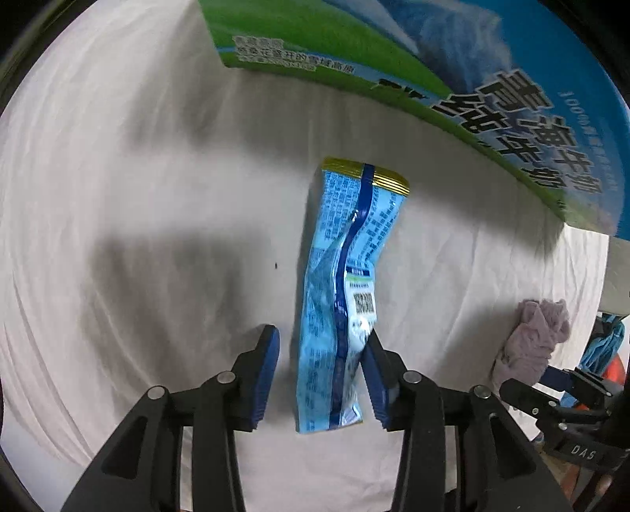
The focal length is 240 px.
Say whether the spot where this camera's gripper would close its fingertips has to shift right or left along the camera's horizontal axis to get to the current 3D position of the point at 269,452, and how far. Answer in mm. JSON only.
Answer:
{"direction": "left", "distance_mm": 34}

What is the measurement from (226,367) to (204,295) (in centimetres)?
4.2

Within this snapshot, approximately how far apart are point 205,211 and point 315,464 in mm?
187

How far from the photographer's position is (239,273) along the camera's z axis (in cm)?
10.9

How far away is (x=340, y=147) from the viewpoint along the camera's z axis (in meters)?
0.107

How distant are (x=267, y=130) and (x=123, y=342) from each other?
0.470ft

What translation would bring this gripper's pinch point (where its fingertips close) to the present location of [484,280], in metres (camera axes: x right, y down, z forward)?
(0.110, -0.025, 0.002)

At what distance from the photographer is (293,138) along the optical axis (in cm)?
10.3

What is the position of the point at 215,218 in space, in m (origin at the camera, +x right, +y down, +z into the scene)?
(-0.048, -0.022, 0.104)

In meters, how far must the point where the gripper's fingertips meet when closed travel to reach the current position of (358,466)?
0.134

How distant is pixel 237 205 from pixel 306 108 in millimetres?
59

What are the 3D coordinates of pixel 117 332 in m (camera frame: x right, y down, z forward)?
(-0.119, 0.039, 0.101)

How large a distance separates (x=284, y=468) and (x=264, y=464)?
0.016 meters

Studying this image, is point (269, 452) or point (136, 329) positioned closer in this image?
point (136, 329)

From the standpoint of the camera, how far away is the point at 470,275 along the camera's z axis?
13.0 cm

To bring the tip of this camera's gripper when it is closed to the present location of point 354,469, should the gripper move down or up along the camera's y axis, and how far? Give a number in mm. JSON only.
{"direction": "down", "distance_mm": 133}

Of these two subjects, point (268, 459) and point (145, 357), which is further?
point (268, 459)

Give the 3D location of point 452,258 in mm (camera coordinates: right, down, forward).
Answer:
(79, -4, 127)

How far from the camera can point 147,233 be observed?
0.098m

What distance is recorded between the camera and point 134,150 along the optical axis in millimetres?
89

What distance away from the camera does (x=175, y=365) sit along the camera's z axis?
112 millimetres

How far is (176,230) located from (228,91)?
75 mm

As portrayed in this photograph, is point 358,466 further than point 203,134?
Yes

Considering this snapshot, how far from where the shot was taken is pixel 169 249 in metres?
0.102

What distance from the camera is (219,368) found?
11.7 centimetres
